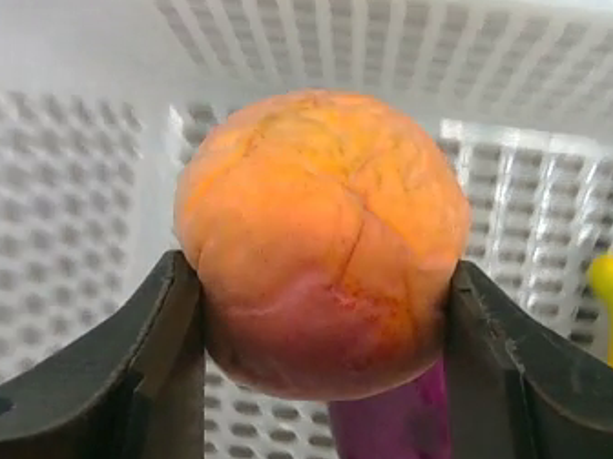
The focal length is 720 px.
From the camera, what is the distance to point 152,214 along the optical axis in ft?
0.938

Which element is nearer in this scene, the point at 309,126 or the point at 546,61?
the point at 309,126

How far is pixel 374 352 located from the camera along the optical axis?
0.402 feet

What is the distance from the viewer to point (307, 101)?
0.136 m

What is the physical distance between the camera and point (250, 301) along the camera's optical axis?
0.122m

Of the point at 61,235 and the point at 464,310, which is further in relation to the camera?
the point at 61,235

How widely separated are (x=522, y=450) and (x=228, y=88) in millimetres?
211

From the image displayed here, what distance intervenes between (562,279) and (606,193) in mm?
37

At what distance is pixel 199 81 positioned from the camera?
0.267 metres

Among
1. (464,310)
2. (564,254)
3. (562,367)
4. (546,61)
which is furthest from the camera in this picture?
(564,254)

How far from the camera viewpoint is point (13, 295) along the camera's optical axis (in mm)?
225

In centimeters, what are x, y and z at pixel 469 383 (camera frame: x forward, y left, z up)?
(11.1, -2.5, -2.4)

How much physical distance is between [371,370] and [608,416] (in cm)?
5.9

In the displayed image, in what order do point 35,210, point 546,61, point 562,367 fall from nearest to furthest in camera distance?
point 562,367, point 546,61, point 35,210

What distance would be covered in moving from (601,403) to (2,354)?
19.6 centimetres

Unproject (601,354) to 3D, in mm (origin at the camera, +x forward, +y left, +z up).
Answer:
(274, -114, -48)

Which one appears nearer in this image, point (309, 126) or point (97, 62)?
point (309, 126)

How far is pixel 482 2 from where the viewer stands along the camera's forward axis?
172mm

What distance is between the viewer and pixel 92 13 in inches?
8.37

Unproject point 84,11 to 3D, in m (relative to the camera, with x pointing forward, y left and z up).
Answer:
(0.212, 0.066, 0.065)

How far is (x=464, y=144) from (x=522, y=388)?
196mm

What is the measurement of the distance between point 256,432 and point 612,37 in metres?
0.200

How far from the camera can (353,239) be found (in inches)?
4.71
